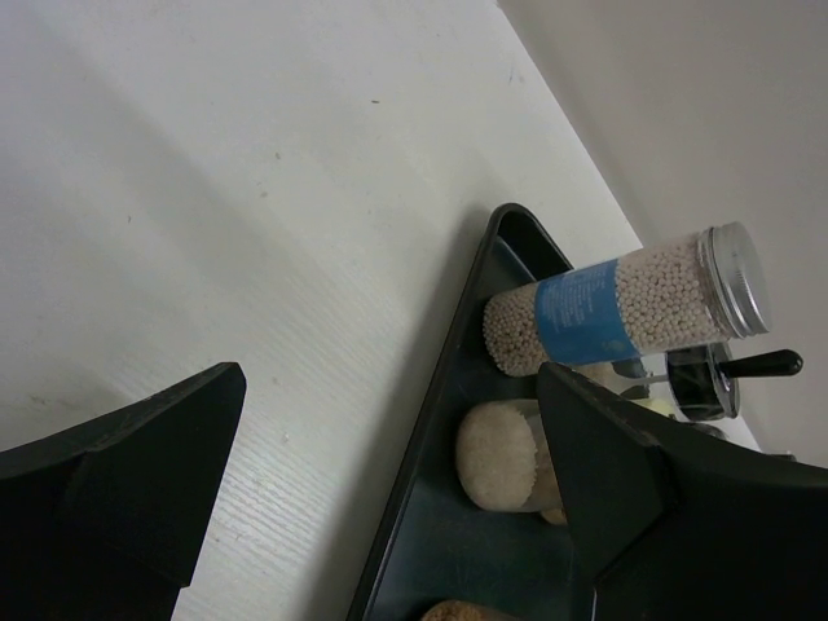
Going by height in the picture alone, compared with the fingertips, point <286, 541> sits lower.
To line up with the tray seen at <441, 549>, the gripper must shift right.
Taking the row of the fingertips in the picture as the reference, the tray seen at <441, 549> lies below it.
